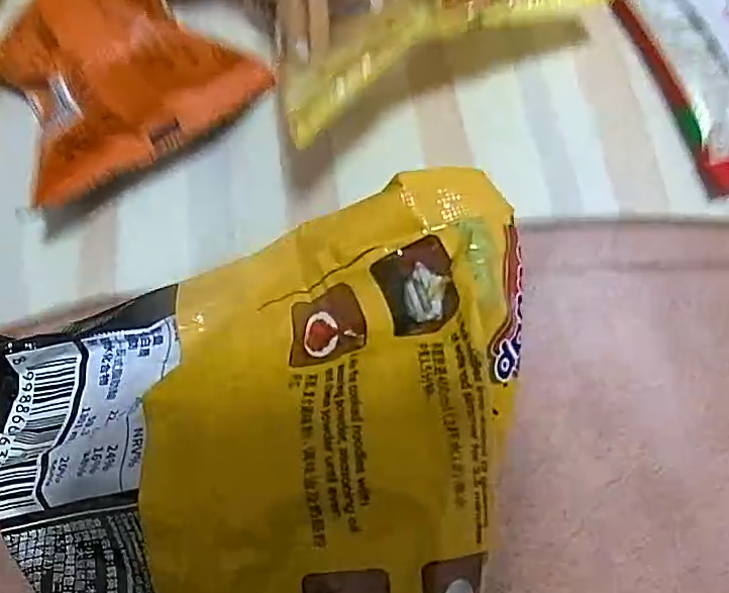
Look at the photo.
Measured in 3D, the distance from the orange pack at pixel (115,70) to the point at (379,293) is 0.123 meters.
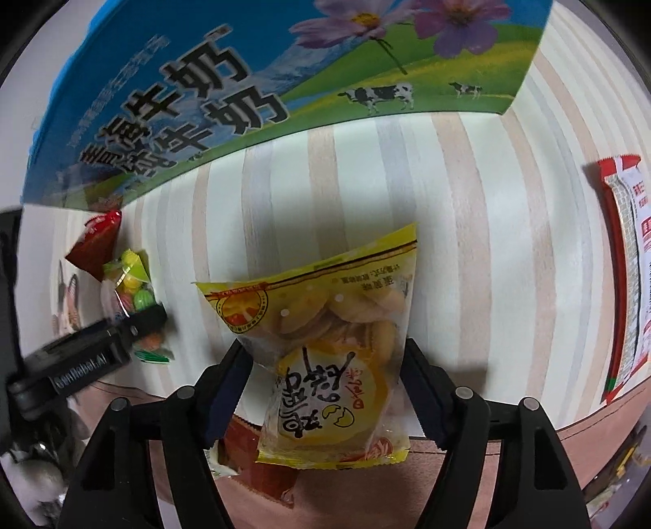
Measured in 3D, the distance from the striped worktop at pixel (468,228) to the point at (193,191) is 0.157 meters.
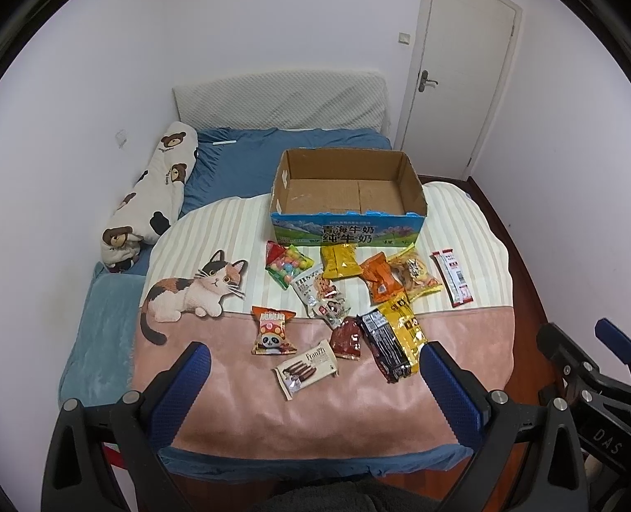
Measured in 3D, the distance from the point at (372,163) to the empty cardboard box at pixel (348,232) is 0.293 meters.
